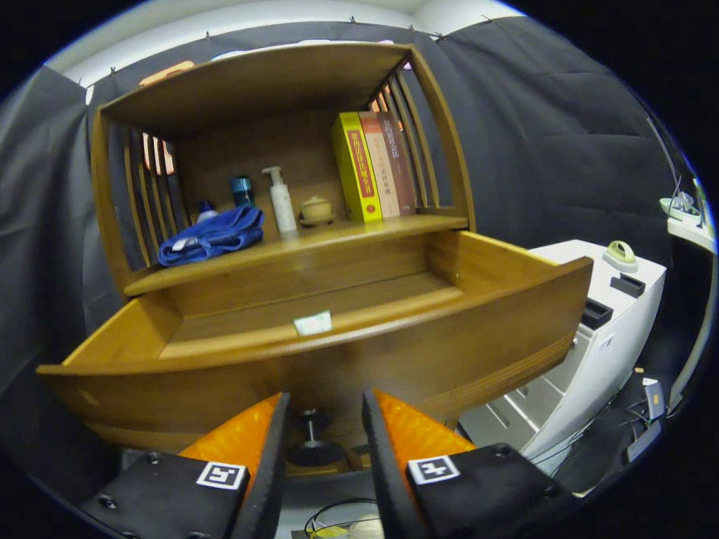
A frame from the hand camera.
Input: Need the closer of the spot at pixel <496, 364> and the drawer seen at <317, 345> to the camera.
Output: The drawer seen at <317, 345>
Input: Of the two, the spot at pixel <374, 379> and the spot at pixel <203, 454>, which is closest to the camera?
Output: The spot at pixel <203, 454>
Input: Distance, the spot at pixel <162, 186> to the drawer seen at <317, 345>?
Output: 64.9 centimeters
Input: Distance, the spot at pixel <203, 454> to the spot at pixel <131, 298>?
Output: 39.5 centimeters
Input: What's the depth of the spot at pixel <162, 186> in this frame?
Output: 50.4 centimeters
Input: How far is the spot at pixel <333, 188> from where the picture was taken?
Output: 71.8 centimeters
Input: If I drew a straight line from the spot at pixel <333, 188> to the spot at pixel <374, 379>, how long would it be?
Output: 66.3 centimeters
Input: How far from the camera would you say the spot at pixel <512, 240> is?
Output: 128.7 centimeters
